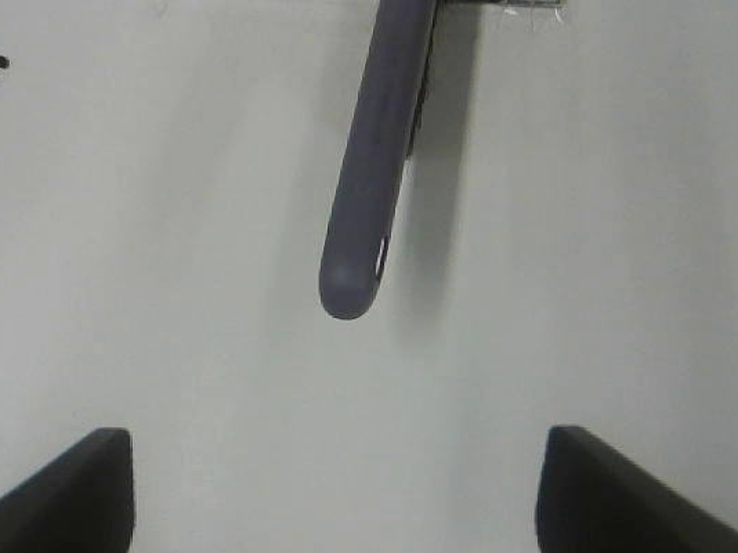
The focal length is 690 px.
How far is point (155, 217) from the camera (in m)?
0.444
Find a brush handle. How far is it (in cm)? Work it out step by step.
Location: (355, 248)
Endpoints: (347, 144), (405, 157)
Apparent size = √((405 - 347)² + (157 - 144)²) = 59 px
Physical size ≈ 2.7 cm
Depth = focal length · physical size / apparent size = 690 · 2.7 / 59 = 31.6 cm
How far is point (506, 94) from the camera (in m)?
0.454
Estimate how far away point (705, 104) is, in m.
0.444
